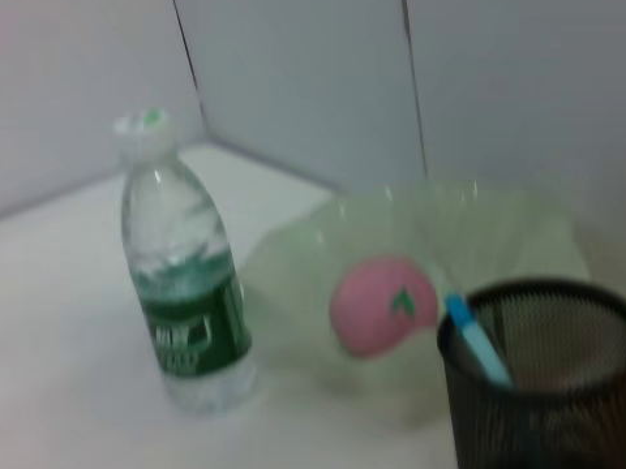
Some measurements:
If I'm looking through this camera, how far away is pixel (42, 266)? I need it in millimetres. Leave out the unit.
717

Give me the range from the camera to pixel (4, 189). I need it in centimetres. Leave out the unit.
83.3

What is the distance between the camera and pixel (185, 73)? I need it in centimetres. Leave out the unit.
91.6

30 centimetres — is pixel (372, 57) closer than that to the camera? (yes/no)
No

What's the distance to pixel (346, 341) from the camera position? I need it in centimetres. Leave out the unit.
48.3

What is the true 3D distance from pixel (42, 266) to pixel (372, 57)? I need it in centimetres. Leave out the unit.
34.9

